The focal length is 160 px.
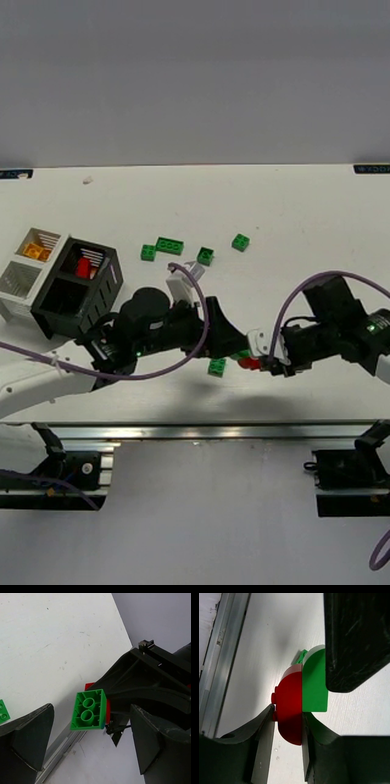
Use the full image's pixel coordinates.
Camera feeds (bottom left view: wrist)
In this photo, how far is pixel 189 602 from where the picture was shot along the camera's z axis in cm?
48.7

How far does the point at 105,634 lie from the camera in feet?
1.550

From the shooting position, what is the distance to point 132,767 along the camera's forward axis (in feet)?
1.671

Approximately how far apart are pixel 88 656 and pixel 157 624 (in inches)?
12.89

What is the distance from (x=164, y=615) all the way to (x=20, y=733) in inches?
23.61

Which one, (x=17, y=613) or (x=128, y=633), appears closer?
(x=17, y=613)

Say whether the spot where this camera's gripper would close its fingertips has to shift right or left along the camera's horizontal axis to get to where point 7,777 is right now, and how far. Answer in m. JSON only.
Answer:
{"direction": "left", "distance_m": 0.039}

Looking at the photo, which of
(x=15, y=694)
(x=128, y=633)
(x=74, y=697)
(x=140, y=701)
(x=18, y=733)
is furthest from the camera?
(x=128, y=633)

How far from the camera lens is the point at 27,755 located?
9.4cm

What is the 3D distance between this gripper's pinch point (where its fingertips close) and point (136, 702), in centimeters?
7.4

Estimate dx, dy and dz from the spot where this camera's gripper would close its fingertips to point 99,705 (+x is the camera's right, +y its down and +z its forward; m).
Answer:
(0.009, 0.000, 0.019)

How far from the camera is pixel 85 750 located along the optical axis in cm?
35.6

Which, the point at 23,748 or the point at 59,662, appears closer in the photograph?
the point at 23,748

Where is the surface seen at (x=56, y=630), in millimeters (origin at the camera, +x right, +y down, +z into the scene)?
(-84, -125, 336)

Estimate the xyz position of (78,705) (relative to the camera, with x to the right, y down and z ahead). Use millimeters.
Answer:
(-19, 19, 172)

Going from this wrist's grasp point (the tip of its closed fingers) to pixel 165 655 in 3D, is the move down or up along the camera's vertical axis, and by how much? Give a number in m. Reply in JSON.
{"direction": "up", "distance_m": 0.053}

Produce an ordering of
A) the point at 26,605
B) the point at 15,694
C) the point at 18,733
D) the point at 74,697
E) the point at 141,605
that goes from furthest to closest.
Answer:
the point at 141,605
the point at 74,697
the point at 26,605
the point at 15,694
the point at 18,733

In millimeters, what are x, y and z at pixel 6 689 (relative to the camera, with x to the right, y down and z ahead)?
(-142, 1, 249)

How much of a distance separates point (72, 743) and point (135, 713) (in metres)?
0.246

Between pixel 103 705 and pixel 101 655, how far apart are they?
0.308 metres

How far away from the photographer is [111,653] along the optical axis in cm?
48.7

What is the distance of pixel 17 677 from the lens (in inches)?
10.43

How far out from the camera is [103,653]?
1.500ft

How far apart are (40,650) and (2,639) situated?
0.224ft

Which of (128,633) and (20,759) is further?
(128,633)

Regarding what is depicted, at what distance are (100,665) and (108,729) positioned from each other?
0.179 m

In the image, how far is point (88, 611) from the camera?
425 mm
